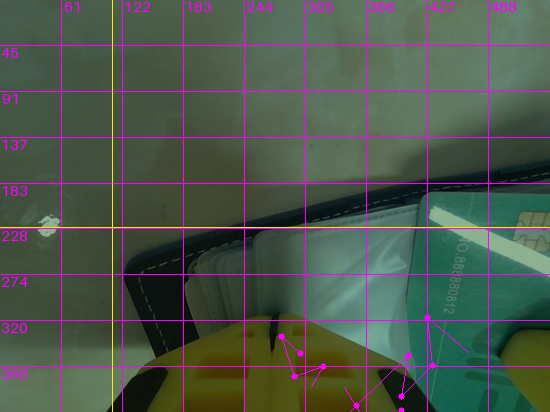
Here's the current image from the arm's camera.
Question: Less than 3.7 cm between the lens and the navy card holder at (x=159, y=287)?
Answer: no

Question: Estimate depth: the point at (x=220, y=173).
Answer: 7.9 cm

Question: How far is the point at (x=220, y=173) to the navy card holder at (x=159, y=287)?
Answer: 3.3 cm

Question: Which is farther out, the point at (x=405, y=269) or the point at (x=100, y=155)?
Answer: the point at (x=405, y=269)

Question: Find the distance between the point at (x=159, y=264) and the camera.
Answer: 8.2 cm

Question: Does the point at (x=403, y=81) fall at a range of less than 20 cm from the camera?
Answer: yes

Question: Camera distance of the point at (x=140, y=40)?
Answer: 6.4 cm

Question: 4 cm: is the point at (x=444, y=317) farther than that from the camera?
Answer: yes

